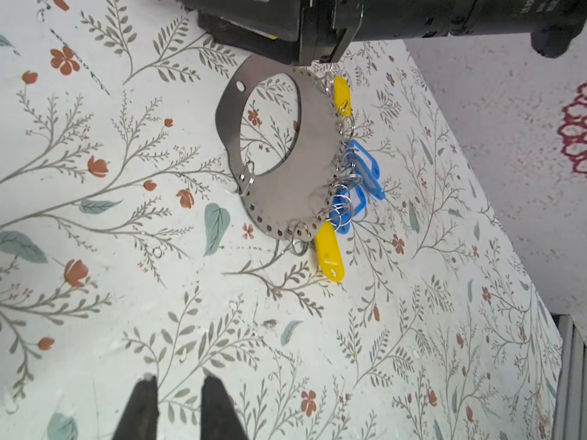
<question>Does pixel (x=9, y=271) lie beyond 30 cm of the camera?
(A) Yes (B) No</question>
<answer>(B) No</answer>
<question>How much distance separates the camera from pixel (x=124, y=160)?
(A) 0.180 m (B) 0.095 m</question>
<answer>(A) 0.180 m</answer>
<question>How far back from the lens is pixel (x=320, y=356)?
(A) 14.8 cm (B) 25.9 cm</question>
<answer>(B) 25.9 cm</answer>
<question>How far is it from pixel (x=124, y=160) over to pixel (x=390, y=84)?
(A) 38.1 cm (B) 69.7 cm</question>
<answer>(A) 38.1 cm</answer>
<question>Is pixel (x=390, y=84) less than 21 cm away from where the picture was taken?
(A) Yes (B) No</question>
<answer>(B) No</answer>
